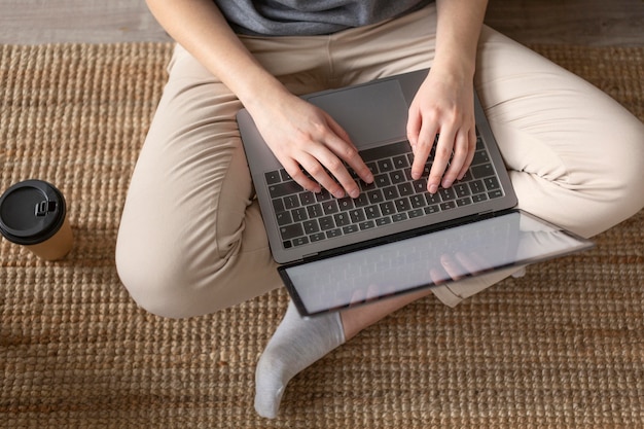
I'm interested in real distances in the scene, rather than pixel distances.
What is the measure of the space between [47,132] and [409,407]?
2.60 ft

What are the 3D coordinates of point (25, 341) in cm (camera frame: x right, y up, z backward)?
(-48, -20, -108)

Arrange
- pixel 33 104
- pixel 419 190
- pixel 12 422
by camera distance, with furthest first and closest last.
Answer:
pixel 33 104 > pixel 12 422 > pixel 419 190

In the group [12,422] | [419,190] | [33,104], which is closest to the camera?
[419,190]

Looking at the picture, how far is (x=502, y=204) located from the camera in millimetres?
876

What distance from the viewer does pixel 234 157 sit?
0.88 metres

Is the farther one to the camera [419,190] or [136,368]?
[136,368]

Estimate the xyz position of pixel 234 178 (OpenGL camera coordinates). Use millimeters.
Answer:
(-115, 47, -873)

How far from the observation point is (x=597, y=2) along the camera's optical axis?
1.33 metres

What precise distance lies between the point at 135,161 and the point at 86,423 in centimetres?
45

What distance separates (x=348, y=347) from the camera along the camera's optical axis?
110 cm

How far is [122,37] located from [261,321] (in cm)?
61

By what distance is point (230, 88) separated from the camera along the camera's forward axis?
90cm

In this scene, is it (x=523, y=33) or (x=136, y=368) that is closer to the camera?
(x=136, y=368)

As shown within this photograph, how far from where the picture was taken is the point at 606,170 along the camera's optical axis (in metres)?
0.87

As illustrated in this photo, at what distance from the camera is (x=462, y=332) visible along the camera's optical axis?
1114mm

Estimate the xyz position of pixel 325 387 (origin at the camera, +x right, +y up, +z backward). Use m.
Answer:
(0.01, -0.28, -1.08)

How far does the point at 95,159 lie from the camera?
46.6 inches

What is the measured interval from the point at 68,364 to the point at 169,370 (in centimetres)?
16

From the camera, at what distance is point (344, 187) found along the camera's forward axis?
2.81ft

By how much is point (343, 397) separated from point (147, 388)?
1.03 feet

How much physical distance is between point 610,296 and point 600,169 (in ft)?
1.18
